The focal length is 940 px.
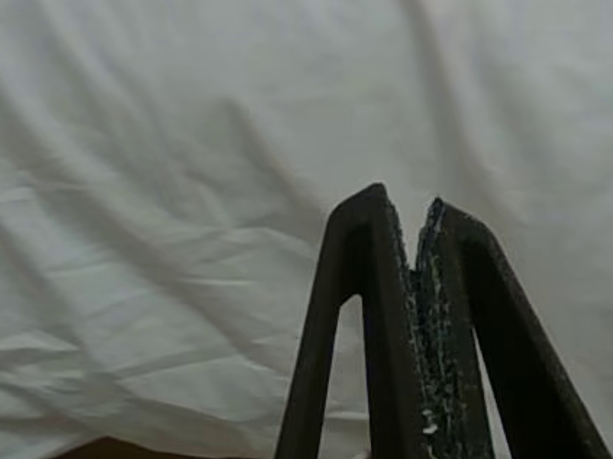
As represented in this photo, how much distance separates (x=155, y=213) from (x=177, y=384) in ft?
0.363

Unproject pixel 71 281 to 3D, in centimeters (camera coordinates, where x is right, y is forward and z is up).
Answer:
(-13.5, 54.7, -3.1)

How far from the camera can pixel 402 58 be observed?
0.478m

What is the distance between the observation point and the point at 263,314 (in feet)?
1.753

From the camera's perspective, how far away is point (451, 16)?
474 millimetres

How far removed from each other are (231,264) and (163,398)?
0.104 meters

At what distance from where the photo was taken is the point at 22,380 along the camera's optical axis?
0.585 meters

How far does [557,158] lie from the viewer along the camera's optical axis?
1.537 feet

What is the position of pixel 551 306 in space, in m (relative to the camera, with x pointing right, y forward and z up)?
(0.131, 0.492, -0.041)

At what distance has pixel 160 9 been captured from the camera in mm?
500

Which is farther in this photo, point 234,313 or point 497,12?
point 234,313

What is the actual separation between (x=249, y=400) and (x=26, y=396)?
0.149 meters

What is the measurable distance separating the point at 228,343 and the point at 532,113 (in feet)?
0.717

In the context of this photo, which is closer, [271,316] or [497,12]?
[497,12]

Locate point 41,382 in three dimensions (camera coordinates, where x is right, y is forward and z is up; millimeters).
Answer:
(-163, 581, -96)

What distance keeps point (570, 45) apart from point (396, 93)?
0.090 metres

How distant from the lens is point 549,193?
0.473 m

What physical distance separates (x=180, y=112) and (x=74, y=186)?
79mm

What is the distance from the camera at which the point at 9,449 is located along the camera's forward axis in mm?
631

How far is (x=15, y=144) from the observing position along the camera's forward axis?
53.1 centimetres
